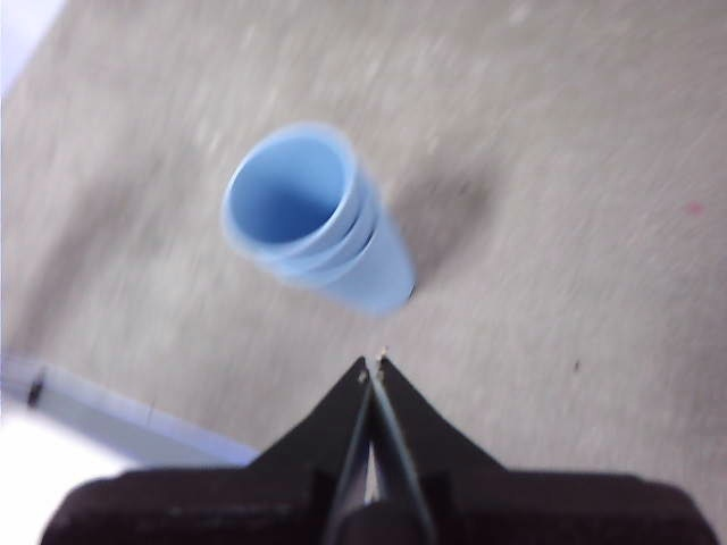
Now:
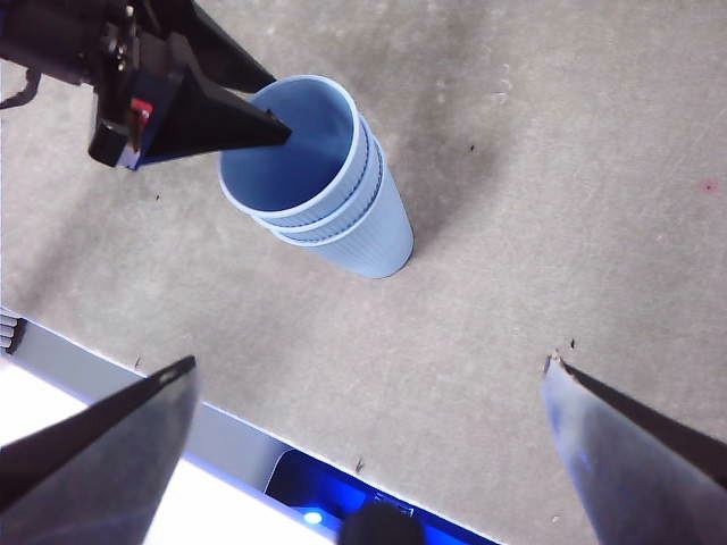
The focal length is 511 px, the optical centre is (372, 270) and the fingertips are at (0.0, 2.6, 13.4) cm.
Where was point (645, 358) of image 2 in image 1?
[649, 375]
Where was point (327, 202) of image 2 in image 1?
[328, 238]
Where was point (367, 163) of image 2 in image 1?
[364, 202]
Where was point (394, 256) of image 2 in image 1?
[397, 292]
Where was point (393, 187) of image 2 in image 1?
[391, 226]
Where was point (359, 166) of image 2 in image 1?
[356, 204]
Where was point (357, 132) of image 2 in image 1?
[350, 173]
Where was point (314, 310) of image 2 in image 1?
[322, 349]
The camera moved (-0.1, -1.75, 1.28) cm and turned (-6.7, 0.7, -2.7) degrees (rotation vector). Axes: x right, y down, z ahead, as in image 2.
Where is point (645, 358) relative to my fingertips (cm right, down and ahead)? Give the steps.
Same point in image 1: (649, 375)
Lens distortion: small
With the camera's turn undone = (649, 375) rotated by (6.7, -0.7, 2.7) degrees = (632, 326)
Disparity in y = 326 − 358 = -32 px
Pixels from centre = 326 − 270 = 56 px
Depth = (focal length × move down − pixels from centre × move ahead) / disparity = (511 × (-1.75) − 56 × 1.28) / (-32) = (-894.25 − 71.68) / (-32) = -965.93 / (-32) = 30.2 cm
Right of the camera ≈ 16.0 cm
Down from the camera ≈ 5.1 cm
From the fingertips = (right, down, depth) − fingertips = (16.0, 5.1, 30.2) − (0.0, 2.6, 13.4) = (16.0, 2.5, 16.8) cm
Would the fingertips close on that exact spot? no
